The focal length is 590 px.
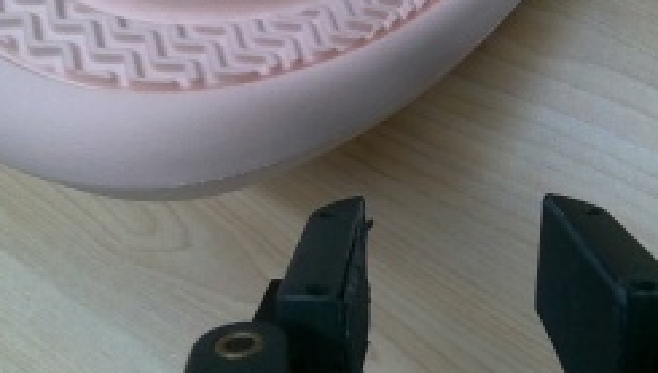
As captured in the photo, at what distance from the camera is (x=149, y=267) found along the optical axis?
21.2cm

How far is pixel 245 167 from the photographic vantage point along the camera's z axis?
0.375ft

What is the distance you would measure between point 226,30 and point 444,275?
11.3cm

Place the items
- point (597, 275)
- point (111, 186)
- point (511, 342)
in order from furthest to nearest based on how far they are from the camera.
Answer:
1. point (511, 342)
2. point (111, 186)
3. point (597, 275)

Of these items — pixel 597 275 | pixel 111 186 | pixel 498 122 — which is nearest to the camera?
pixel 597 275

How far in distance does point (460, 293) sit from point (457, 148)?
0.166ft

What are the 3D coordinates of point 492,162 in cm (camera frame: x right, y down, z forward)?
(5.7, -0.8, 19.8)

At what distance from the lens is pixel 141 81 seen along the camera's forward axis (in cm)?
11.0

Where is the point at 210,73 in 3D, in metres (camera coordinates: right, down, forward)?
(-0.021, -0.021, 0.112)

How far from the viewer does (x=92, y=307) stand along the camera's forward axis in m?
0.212

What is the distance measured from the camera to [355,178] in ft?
0.678

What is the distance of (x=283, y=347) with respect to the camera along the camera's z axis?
0.237ft

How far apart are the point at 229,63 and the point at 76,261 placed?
136 millimetres

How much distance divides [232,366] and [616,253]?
0.055 metres

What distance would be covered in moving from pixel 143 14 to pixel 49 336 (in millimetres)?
141

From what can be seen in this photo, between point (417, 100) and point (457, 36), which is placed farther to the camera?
point (417, 100)

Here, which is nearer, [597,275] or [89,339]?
[597,275]

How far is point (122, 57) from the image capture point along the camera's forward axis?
11.2cm

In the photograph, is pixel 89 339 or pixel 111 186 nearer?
pixel 111 186

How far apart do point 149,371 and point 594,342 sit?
0.530 ft

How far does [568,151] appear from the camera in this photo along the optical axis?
19.4 cm

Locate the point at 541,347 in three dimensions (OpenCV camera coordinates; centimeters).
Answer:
(6.8, 5.1, 17.8)

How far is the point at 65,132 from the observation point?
0.111 metres
